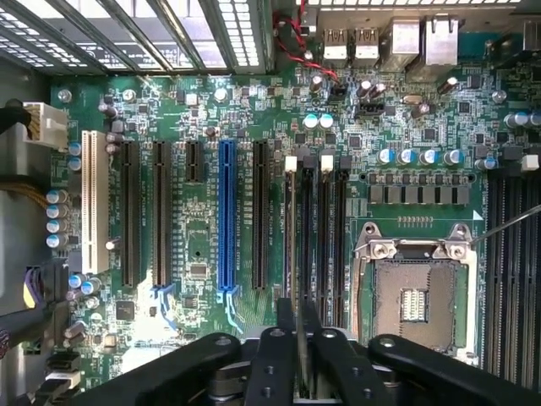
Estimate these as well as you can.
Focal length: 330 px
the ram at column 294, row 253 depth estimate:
20.3 centimeters.
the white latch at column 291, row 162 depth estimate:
19.0 centimeters.
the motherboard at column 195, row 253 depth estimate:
20.9 centimeters.
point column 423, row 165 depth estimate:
20.3 centimeters.
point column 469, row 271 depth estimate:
20.3 centimeters.
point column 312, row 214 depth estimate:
20.5 centimeters.
